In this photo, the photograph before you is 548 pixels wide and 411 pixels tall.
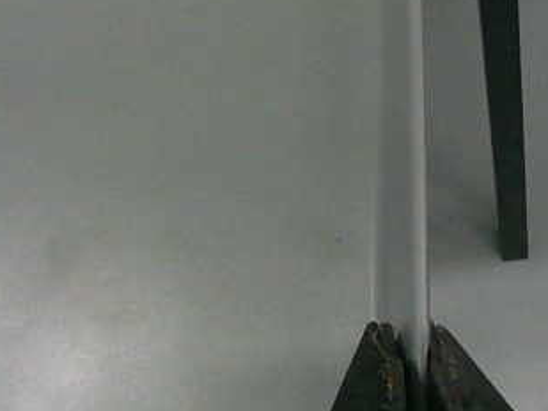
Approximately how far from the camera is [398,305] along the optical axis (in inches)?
3.95

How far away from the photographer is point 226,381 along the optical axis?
111 mm

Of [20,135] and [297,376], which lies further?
[20,135]

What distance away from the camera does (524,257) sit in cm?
91.5

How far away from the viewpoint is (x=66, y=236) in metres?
0.129

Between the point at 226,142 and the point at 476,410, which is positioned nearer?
the point at 476,410

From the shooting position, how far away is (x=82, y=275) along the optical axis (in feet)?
0.410

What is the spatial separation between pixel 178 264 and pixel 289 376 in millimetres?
27

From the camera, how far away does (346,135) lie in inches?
4.78

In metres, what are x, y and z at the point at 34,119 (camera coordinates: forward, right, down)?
(0.141, -0.046, -0.017)

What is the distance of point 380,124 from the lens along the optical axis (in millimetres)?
121

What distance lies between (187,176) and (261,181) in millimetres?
14

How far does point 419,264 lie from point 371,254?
0.014 m

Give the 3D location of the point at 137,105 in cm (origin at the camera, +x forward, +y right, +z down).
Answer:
(13.6, -2.5, -1.9)

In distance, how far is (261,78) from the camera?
13.1 cm

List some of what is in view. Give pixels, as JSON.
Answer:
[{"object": "dark checkout leg", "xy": [502, 84]}]

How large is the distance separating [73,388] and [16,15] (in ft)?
0.267
